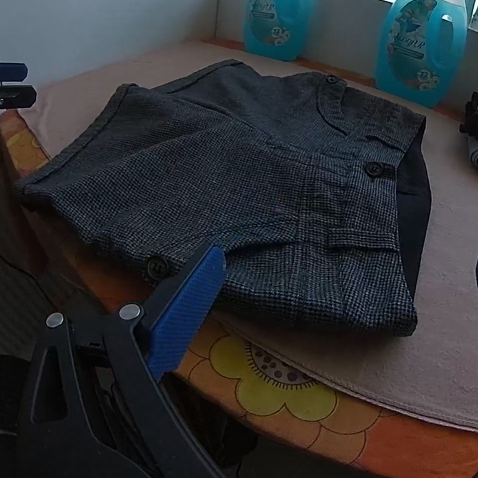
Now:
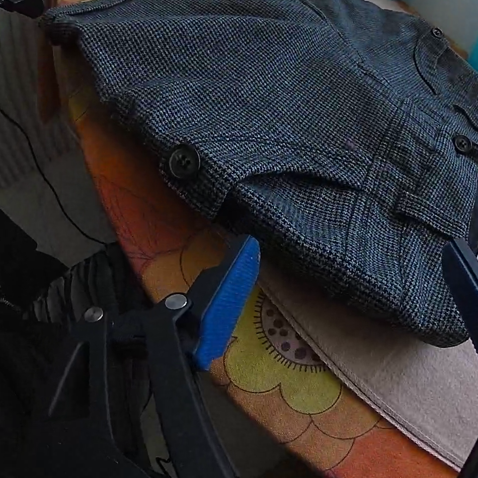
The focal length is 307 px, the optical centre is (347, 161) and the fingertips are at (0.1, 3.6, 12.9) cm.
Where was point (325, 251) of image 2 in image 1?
[271, 293]
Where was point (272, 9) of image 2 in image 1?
[184, 124]
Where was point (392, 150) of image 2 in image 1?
[312, 200]
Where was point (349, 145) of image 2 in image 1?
[276, 211]
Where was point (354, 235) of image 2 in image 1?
[295, 276]
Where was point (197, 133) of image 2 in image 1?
[160, 245]
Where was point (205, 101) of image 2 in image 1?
[159, 219]
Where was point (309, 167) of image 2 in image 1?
[249, 239]
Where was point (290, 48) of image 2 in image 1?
[208, 153]
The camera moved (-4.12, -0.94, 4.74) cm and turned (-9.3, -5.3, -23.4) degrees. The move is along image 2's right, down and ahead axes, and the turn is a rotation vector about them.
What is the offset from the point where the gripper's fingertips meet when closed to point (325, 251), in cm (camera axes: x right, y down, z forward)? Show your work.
In image 1: (271, 293)
Lens distortion: too large to triangulate
Depth ≈ 13.0 cm
Right of the camera = (x - centre x) · depth / focal length = (325 - 347) · 13.0 / 307 = -0.9 cm
Down from the camera = (y - centre y) · depth / focal length = (251 - 161) · 13.0 / 307 = 3.8 cm
Offset = (right, down, depth) - fingertips = (-0.9, 3.8, 13.0) - (0.1, 3.6, 12.9) = (-1.0, 0.2, 0.1) cm
Is that point where the fingertips would close? yes
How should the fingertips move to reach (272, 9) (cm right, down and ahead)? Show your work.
In image 1: (184, 124)
Lens distortion: too large to triangulate
Depth ≈ 24.8 cm
Right of the camera ≈ -6.8 cm
Down from the camera ≈ -13.8 cm
Offset = (right, down, depth) - fingertips = (-6.8, -13.8, 24.8) - (0.1, 3.6, 12.9) = (-6.9, -17.4, 11.9) cm
Is that point where the fingertips would close? no
